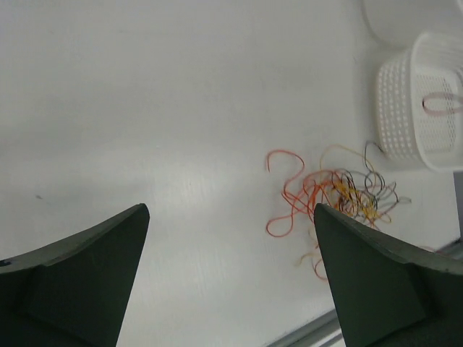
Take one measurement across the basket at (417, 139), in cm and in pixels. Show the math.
True size ≈ 21.3 cm
Edge pixels: (419, 36), (419, 166)
Apparent size = 166 - 36 = 130 px
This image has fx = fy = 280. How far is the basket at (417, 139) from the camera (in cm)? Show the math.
Depth = focal length × true size / apparent size = 280 × 21.3 / 130 = 45.9 cm
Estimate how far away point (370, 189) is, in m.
0.50
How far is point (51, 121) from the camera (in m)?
0.29
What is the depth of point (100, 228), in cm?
11.1
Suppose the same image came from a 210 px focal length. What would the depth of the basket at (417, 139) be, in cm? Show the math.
Depth = focal length × true size / apparent size = 210 × 21.3 / 130 = 34.4 cm
